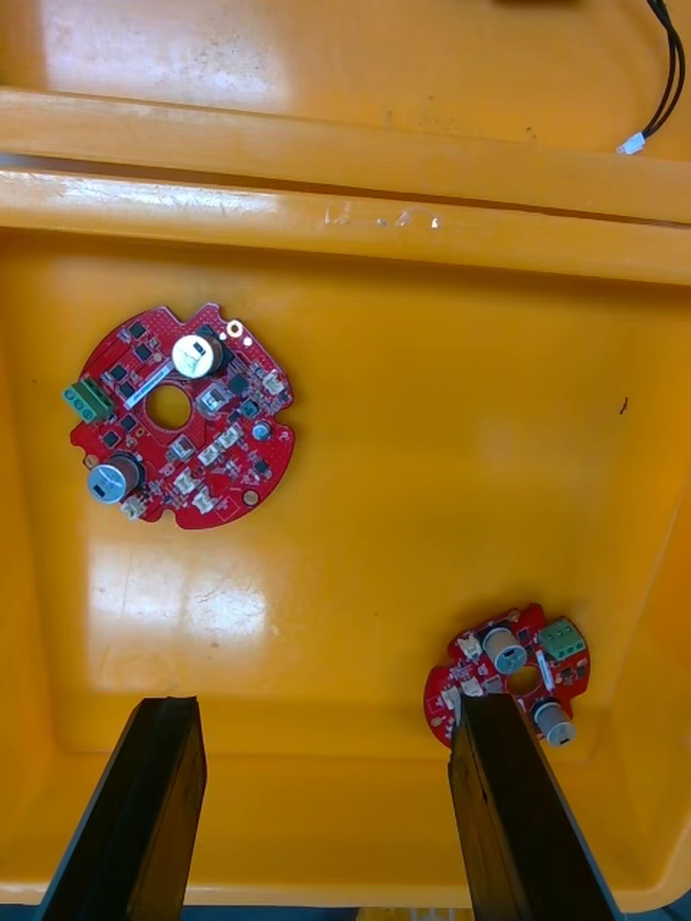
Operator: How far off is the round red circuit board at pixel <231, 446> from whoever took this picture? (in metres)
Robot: The depth is 0.23m.
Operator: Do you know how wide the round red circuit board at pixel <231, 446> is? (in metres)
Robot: I'd say 0.09m.
